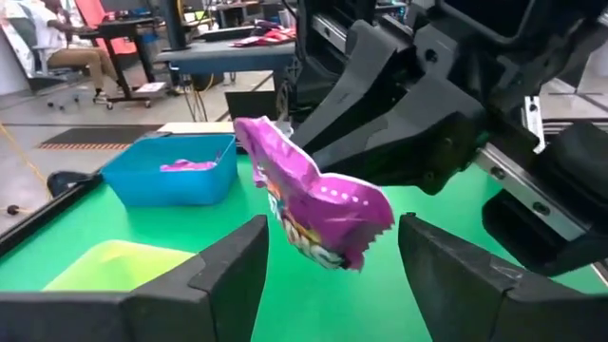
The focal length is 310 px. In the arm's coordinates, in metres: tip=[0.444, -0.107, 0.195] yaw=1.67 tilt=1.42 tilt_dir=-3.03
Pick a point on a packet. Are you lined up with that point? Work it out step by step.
Packet: pixel (313, 209)
Spot straight below the gripper: (334, 227)
Offset right in the picture: about -0.007 m
Offset up in the picture: about -0.010 m (measured in the arm's xy plane; from this camera angle, the point appears above the landing spot)
Picture right, in the arm's axes = (cos(yaw), sin(yaw)) = (cos(1.67), sin(1.67)) = (-0.099, 0.995)
Picture up, in the arm's axes = (-sin(yaw), cos(yaw)) = (-0.995, -0.099)
Move = offset right * picture right + offset up * picture up = -0.007 * (-0.099, 0.995) + (-0.010) * (-0.995, -0.099) = (0.011, -0.006) m
Goal = tip + move = (0.444, -0.107) + (0.011, -0.006) = (0.455, -0.113) m
Distance to move = sqrt(0.011^2 + (-0.006)^2) = 0.013 m
Lined up (within 0.02 m)? 0.013 < 0.02, so yes
